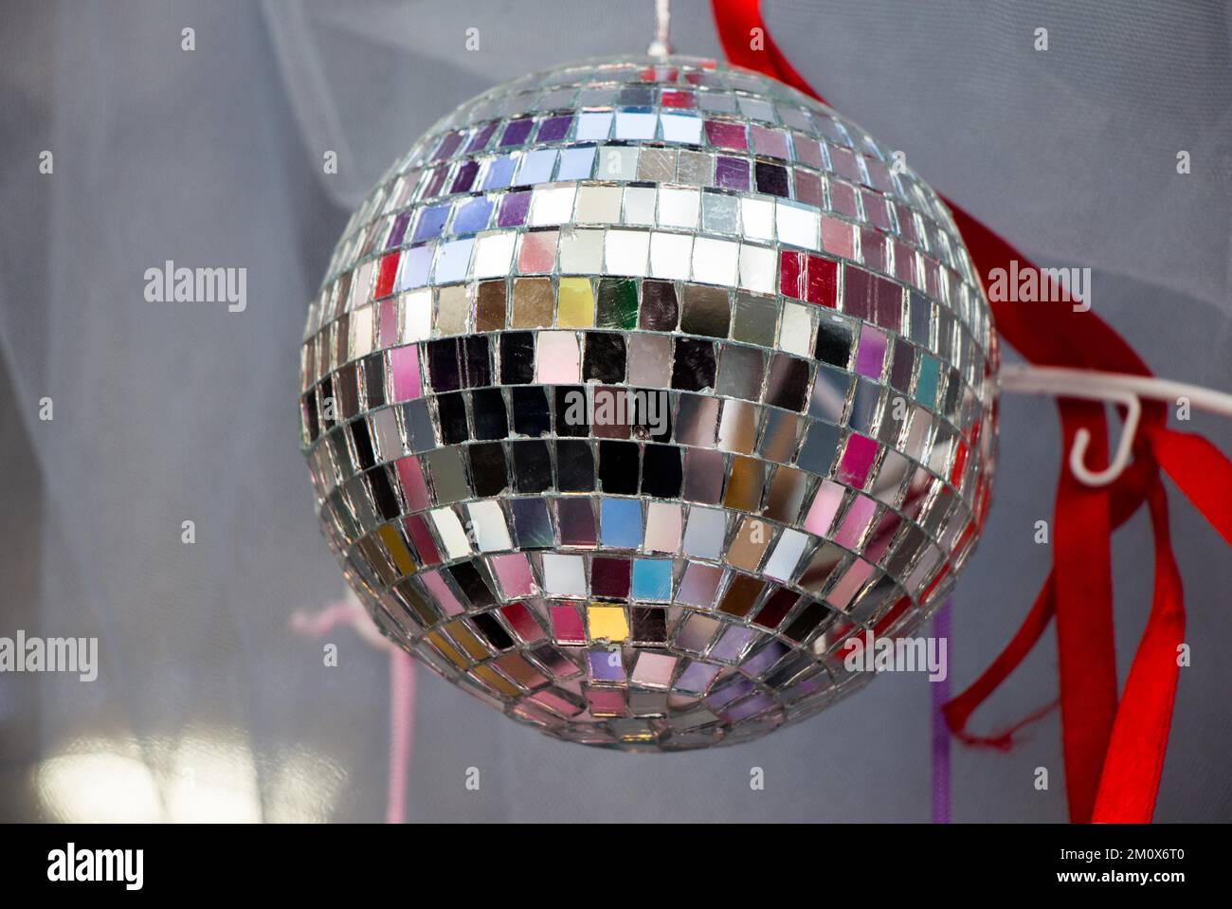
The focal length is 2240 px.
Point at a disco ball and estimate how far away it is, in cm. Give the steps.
Position in the image: (651, 402)
Opposite edges: (306, 372), (990, 431)
Span in pixels = sqrt((990 - 306)^2 + (431 - 372)^2) = 687 px
Real span: about 12.9 cm
Depth = focal length * real span / span in pixels = 2240 * 12.9 / 687 = 42.1 cm
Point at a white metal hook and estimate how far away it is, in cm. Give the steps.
Position in the image: (1120, 445)
Opposite edges: (1082, 483), (1137, 395)
Span in pixels = sqrt((1137 - 1082)^2 + (483 - 395)^2) = 104 px
Real span: about 2.8 cm
Depth = focal length * real span / span in pixels = 2240 * 2.8 / 104 = 60.3 cm
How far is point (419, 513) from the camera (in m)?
0.427
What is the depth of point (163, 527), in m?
0.731
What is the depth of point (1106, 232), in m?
0.684
